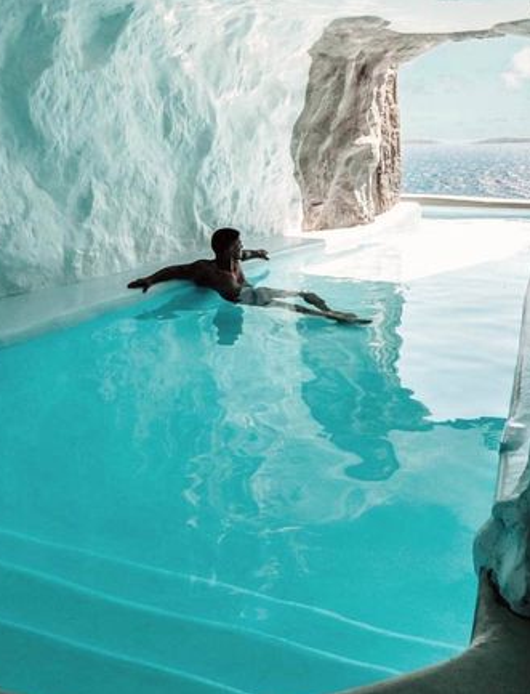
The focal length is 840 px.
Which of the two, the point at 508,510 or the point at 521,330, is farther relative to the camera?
the point at 521,330

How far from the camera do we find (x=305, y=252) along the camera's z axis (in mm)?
9582

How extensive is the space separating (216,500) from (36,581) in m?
0.80

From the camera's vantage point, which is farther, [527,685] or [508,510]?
[508,510]

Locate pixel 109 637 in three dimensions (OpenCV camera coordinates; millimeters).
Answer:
(-415, 777, 2316)

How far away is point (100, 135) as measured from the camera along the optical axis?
285 inches

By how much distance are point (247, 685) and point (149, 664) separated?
0.87 ft

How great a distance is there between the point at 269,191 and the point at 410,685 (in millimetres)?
9170

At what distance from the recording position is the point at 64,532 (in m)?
2.99

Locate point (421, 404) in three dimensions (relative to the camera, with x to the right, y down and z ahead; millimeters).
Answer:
(812, 297, 4328)

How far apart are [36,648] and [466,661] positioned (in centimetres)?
116

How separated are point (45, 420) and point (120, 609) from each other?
6.47 feet

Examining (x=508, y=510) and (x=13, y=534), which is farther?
(x=13, y=534)

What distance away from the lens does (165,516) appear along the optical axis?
10.2 ft

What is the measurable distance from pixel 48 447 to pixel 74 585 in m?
1.36

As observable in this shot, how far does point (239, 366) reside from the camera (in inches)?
207

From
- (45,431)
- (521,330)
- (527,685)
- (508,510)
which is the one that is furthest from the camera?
(521,330)

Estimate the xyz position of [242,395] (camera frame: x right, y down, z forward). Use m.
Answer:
(-0.12, 0.26, 4.66)

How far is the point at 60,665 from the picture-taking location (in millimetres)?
2163

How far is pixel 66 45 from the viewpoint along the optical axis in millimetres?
6652

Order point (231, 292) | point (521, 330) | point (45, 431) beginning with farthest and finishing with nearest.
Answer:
point (231, 292)
point (521, 330)
point (45, 431)

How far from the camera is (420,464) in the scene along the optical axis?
139 inches

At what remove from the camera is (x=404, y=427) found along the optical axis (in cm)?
401
